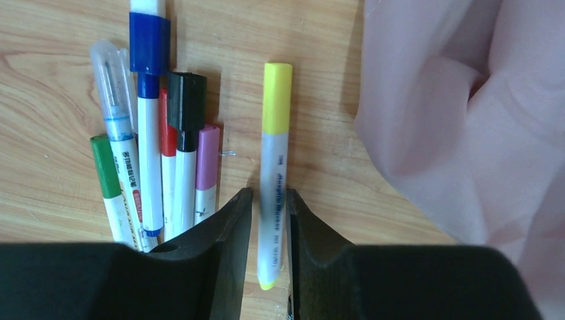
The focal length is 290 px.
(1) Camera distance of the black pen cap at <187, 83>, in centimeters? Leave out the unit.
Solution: 11.6
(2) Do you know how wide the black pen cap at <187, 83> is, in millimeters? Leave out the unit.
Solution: 16
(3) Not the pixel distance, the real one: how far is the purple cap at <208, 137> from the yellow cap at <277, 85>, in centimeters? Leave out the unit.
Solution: 3.9
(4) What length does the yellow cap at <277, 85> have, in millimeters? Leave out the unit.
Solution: 31
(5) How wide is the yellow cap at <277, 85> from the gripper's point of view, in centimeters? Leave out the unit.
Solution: 1.2
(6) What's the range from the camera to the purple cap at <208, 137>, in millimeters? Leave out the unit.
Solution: 131
